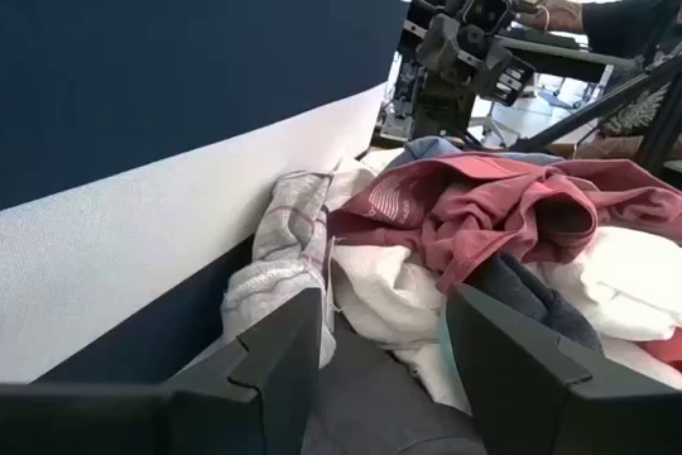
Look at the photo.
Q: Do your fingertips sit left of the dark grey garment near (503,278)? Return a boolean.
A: True
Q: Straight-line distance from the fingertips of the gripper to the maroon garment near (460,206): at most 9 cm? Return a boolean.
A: False
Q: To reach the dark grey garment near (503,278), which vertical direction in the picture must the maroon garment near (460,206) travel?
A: Down.
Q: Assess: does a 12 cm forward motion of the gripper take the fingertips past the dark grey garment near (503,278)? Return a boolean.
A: True
